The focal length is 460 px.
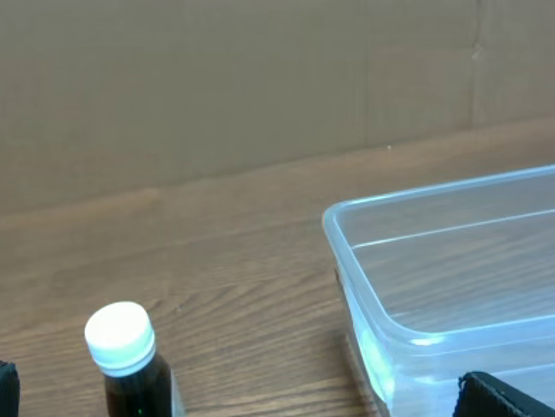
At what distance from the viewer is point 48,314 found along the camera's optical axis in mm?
388

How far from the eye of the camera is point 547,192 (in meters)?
0.321

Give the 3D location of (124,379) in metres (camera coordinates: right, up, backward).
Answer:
(-0.069, -0.077, -0.198)

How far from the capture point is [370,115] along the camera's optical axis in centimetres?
62.5

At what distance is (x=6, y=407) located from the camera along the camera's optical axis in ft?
0.280

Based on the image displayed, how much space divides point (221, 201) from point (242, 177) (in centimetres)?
6.7

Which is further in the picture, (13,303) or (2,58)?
(2,58)

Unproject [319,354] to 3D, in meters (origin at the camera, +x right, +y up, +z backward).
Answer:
(0.029, -0.102, -0.322)

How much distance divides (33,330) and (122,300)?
78mm

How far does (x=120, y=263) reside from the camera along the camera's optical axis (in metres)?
0.451

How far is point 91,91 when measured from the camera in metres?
0.539

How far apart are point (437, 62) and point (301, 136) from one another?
195 millimetres

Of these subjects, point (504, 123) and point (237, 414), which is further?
point (504, 123)

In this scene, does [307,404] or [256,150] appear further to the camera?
[256,150]

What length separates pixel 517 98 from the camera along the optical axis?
0.656 m

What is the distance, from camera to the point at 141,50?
1.746 feet

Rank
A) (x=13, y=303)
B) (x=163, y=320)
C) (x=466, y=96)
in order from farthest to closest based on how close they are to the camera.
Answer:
1. (x=466, y=96)
2. (x=13, y=303)
3. (x=163, y=320)

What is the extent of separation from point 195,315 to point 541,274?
0.276 meters

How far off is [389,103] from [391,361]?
47.4 centimetres

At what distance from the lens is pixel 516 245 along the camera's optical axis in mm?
415

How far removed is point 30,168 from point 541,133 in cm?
65.5

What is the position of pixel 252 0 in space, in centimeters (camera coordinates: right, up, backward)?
(-3.1, 23.9, -53.5)

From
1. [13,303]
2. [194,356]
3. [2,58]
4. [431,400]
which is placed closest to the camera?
[431,400]
